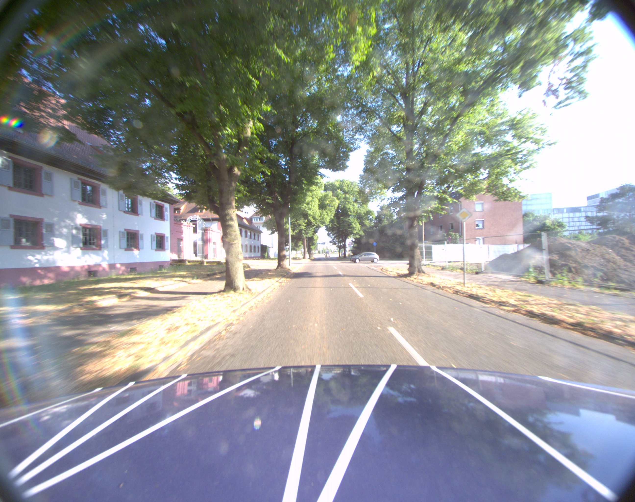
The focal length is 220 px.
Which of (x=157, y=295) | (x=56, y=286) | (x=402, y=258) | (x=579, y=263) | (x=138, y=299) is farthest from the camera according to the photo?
(x=402, y=258)

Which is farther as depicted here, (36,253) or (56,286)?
(36,253)

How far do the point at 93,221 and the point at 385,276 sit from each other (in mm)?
19779

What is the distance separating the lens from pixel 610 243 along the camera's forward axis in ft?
46.3

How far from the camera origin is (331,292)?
884 centimetres

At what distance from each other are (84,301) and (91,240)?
589 inches

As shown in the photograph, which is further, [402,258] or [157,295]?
[402,258]

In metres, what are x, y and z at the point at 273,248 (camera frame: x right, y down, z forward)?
(-14.92, -1.56, 73.16)

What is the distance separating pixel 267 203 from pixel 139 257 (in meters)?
12.4

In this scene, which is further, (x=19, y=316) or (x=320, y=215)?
(x=320, y=215)

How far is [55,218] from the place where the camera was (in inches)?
510

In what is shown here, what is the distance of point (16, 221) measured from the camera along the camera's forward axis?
11.3 metres

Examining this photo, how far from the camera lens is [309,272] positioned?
1731 centimetres

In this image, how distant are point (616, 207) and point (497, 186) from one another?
236 feet

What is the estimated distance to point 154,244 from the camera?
67.4 ft

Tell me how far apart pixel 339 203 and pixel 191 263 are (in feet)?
99.2

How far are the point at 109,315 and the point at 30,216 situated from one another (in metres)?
12.0

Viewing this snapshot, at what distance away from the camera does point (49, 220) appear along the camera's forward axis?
1263 cm

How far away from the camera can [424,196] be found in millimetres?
10988

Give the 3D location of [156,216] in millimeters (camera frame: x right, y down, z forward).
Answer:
(-15461, -3484, 21209)

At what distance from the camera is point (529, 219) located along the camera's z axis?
51.5 m

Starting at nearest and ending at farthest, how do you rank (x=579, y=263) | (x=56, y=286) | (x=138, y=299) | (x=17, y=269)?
(x=138, y=299)
(x=56, y=286)
(x=17, y=269)
(x=579, y=263)

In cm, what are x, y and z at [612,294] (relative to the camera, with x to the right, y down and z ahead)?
(902, 127, 685)
